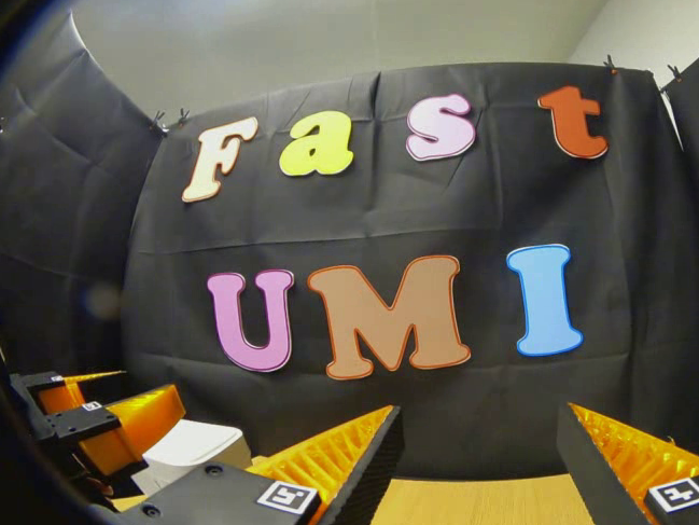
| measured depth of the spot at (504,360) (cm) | 70.4 |
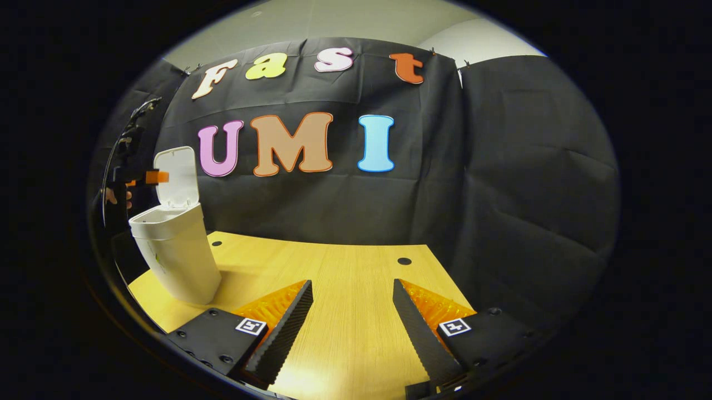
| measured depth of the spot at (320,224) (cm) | 83.2 |
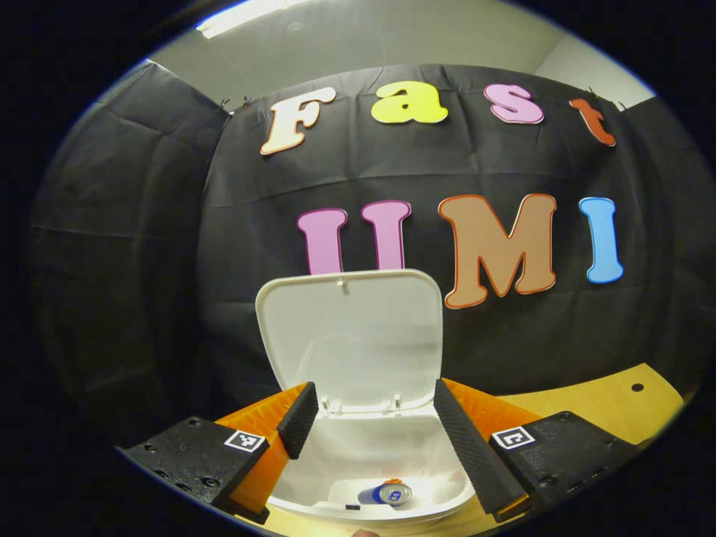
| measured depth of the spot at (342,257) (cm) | 65.1 |
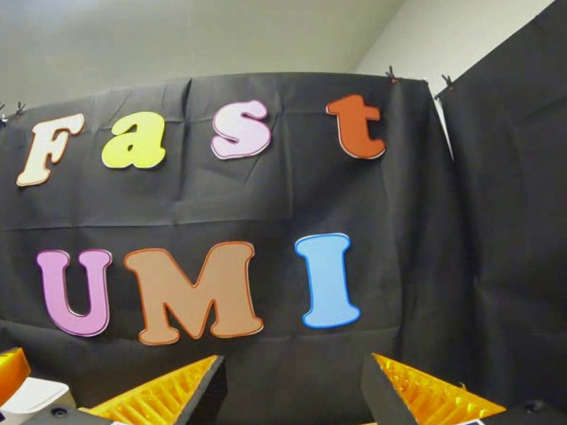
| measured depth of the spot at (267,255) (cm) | 83.1 |
